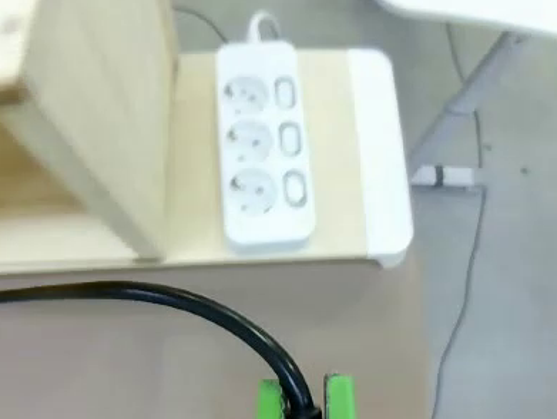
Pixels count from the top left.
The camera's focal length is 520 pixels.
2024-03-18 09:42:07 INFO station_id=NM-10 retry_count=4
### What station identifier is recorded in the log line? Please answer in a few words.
The station identifier is NM-10.

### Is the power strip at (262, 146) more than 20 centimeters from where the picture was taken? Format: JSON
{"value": true}

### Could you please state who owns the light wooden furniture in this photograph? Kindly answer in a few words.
The photograph cannot show that.

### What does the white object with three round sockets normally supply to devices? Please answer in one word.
Electricity

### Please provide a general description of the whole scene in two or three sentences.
A white power strip with three round sockets rests on a light wooden surface beside an upright wooden panel. A black cable curves across the foreground toward two green-tipped gripper fingers at the bottom edge. A grey floor with a thin cable is visible on the right, and the image is somewhat blurry.

